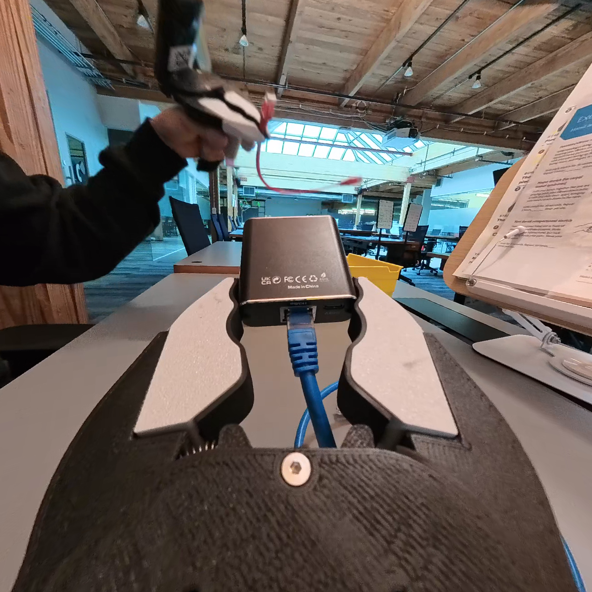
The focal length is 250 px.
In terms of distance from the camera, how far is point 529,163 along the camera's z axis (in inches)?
14.11

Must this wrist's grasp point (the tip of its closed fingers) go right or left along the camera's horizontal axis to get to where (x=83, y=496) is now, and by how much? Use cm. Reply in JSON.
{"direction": "left", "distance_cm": 4.2}

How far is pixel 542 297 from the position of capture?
0.859 feet

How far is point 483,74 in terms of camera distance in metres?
4.081

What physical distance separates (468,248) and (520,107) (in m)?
7.128

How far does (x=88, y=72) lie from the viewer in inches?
141.58

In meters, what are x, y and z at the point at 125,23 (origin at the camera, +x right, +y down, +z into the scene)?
(-2.352, -3.750, 3.423)

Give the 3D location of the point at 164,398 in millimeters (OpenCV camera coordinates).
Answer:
(-35, 28, 67)

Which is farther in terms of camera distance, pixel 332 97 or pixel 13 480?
pixel 332 97

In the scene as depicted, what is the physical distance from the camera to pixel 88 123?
3.950 m

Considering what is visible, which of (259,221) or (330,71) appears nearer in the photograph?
(259,221)

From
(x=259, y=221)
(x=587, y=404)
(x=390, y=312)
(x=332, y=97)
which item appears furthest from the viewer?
(x=332, y=97)

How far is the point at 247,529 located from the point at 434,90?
578.9 centimetres

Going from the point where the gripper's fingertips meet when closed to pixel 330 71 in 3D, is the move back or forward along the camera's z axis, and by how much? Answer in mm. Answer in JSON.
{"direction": "forward", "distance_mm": 4089}

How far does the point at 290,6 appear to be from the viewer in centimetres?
301.2

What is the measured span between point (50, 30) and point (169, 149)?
4.696m

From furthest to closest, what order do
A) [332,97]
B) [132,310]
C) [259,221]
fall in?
[332,97] > [132,310] > [259,221]

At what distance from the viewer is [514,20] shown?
286.8 cm

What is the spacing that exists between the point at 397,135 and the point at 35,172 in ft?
18.171

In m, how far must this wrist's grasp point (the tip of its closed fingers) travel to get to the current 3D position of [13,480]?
0.221

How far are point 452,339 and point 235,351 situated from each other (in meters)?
0.435

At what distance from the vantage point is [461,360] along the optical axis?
0.347 metres

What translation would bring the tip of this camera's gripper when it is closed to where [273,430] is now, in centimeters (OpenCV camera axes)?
(-2.0, 12.1, 6.4)

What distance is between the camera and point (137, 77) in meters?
4.204

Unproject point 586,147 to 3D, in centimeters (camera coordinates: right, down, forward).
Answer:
(35.8, -18.3, 30.6)

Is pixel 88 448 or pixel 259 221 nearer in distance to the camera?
pixel 88 448

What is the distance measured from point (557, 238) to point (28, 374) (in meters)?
0.607
